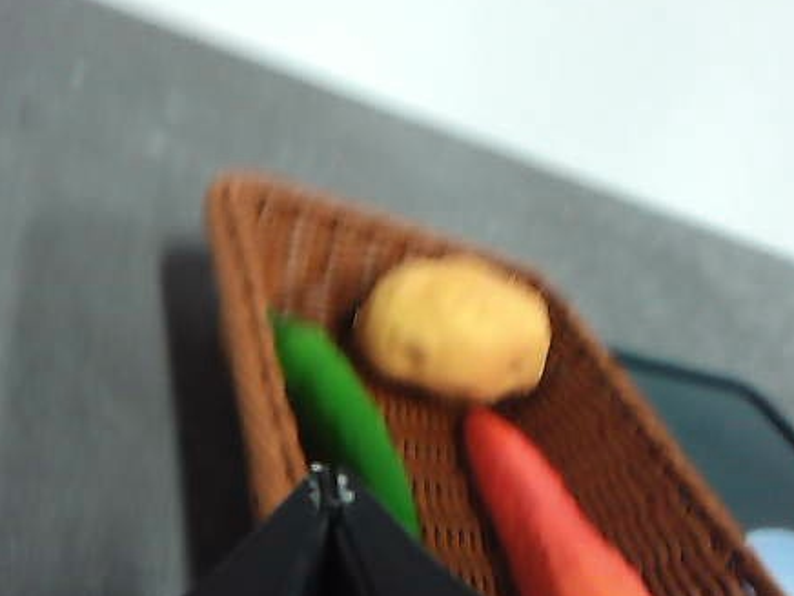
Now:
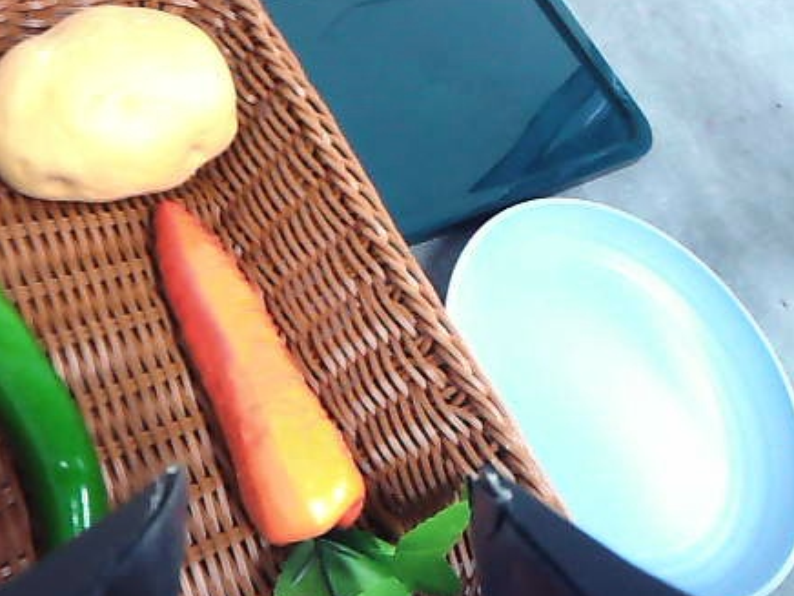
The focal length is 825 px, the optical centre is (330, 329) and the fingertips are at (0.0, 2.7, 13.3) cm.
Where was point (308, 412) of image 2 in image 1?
[615, 566]
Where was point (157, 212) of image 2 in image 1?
[469, 411]
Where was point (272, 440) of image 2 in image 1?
[580, 570]
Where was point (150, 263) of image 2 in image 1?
[454, 448]
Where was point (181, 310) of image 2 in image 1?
[487, 473]
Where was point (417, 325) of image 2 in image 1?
[715, 539]
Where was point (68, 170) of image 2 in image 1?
[424, 345]
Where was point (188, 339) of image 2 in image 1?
[490, 497]
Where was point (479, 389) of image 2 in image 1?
out of view
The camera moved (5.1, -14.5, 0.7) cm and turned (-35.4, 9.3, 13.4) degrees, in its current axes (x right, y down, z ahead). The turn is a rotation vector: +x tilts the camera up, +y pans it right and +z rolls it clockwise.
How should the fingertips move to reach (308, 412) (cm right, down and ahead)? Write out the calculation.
In image 1: (615, 566)
Lens distortion: small
With the camera's turn undone = (615, 566) rotated by (35.4, -9.3, -13.4) degrees = (462, -15)
Disparity in y = -15 - 412 = -427 px
Pixels from centre = -15 - 329 = -344 px
Depth = (focal length · move down - pixels from centre · move ahead) / disparity = (825 · (-14.5) - (-344) · 0.7) / (-427) = (-11962.5 - (-240.8)) / (-427) = -11721.7 / (-427) = 27.5 cm
Right of the camera = (x - centre x) · depth / focal length = (308 - 330) · 27.5 / 825 = -0.7 cm
Down from the camera = (y - centre y) · depth / focal length = (412 - 329) · 27.5 / 825 = 2.8 cm
From the fingertips = (right, down, depth) - fingertips = (-0.7, 2.8, 27.5) - (0.0, 2.7, 13.3) = (-0.7, 0.1, 14.2) cm
Would closing now pinch that exact spot? no
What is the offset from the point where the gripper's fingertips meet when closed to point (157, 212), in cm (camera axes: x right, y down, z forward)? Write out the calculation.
In image 1: (469, 411)
Lens distortion: small
With the camera's turn undone = (469, 411) rotated by (35.4, -9.3, -13.4) degrees = (291, -160)
Disparity in y = -160 - 212 = -372 px
Pixels from centre = -160 - 329 = -489 px
Depth = (focal length · move down - pixels from centre · move ahead) / disparity = (825 · (-14.5) - (-489) · 0.7) / (-372) = (-11962.5 - (-342.3)) / (-372) = -11620.2 / (-372) = 31.2 cm
Right of the camera = (x - centre x) · depth / focal length = (157 - 330) · 31.2 / 825 = -6.5 cm
Down from the camera = (y - centre y) · depth / focal length = (212 - 329) · 31.2 / 825 = -4.4 cm
From the fingertips = (right, down, depth) - fingertips = (-6.5, -4.4, 31.2) - (0.0, 2.7, 13.3) = (-6.5, -7.1, 17.9) cm
Would closing now pinch that exact spot? no
